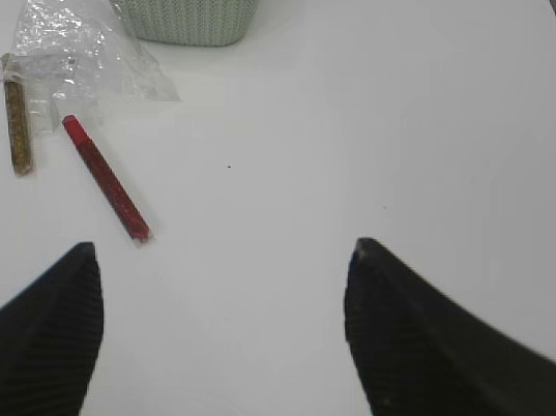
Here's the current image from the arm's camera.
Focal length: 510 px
Where is the crumpled plastic sheet located at x=80, y=43 left-right relative to the gripper fingers, and how far? -> Relative to the jaws, the side-to-side position of the crumpled plastic sheet located at x=80, y=43 is 12.7 cm to the left.
Along the gripper's pointing direction, would the crumpled plastic sheet located at x=80, y=43 lie beyond a 80 cm advance? Write 1 for yes and 0 for no. -> 0
